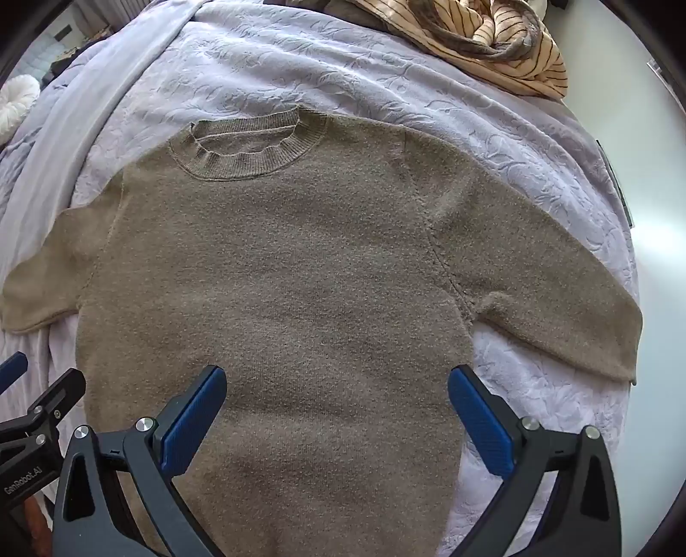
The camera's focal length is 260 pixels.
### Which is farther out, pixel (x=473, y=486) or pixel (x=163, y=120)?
pixel (x=163, y=120)

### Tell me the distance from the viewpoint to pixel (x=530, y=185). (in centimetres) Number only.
19.7

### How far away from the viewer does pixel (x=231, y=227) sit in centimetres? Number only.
21.3

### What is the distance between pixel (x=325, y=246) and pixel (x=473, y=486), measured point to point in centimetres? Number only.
24.5

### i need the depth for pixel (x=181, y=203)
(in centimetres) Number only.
21.6

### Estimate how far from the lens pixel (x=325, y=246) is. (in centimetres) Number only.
21.0

